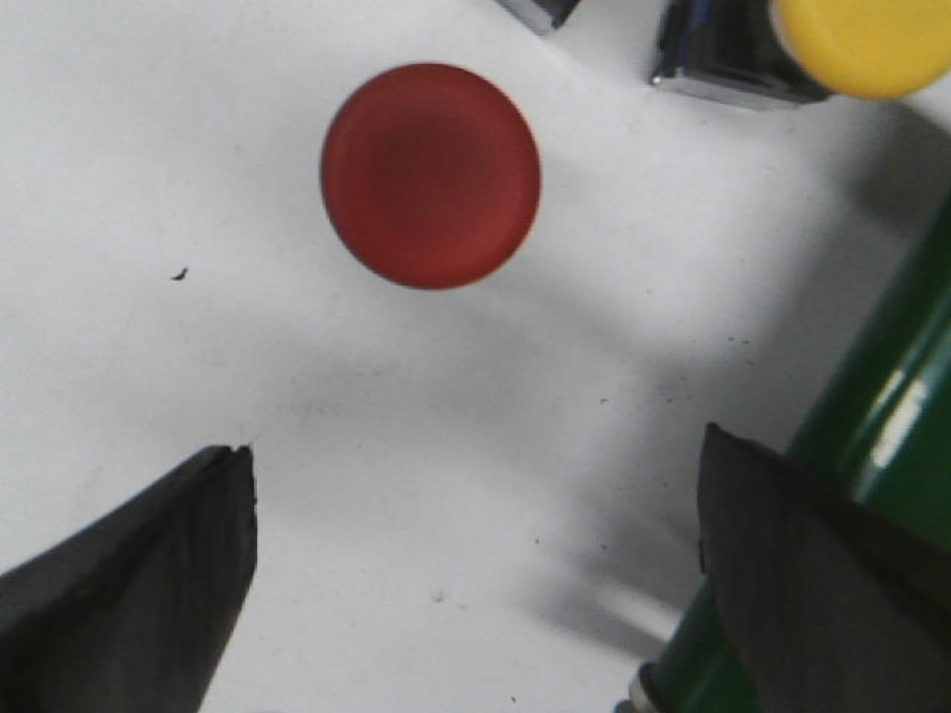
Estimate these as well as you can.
Input: After spinning the image half a turn, is the yellow button seen at (864, 48) on the right-hand side?
Output: no
Input: If the yellow button seen at (864, 48) were pulled directly toward the red button seen at (431, 170), would it move to the left or right in the image?
Output: left
